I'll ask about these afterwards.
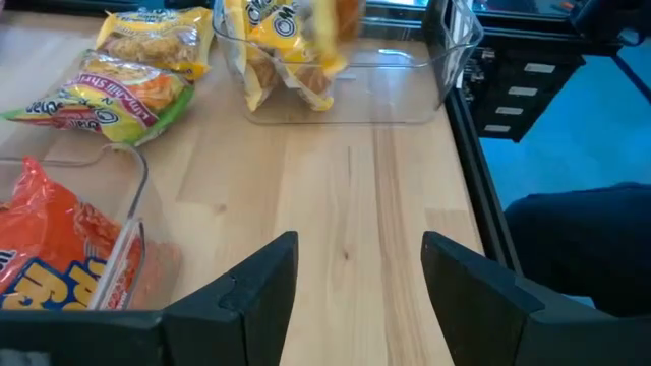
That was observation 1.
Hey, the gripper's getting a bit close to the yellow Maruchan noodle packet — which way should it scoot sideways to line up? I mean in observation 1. left
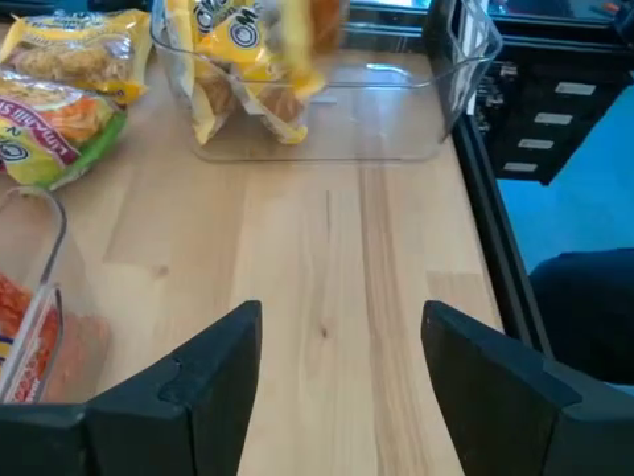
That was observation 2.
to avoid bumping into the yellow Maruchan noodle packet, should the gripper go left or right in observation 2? right
